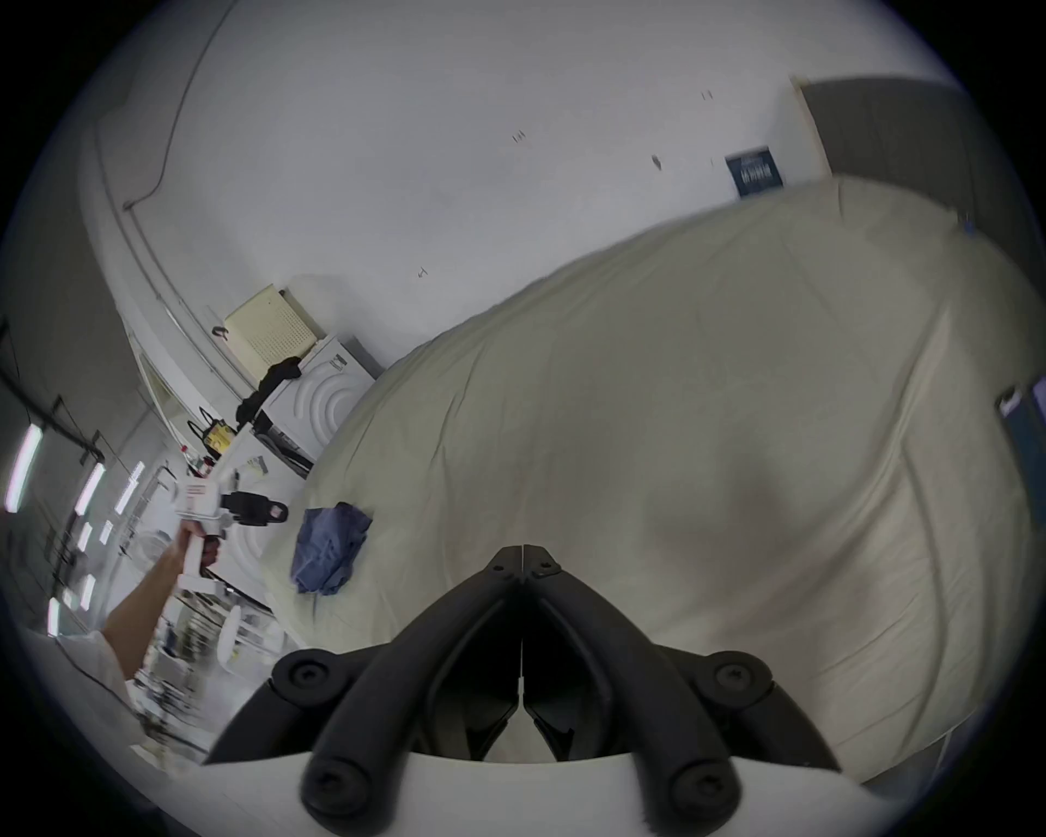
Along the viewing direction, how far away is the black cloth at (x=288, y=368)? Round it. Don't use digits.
one hundred twelve centimetres
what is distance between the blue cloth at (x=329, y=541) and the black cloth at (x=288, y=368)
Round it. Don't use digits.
one hundred eight centimetres
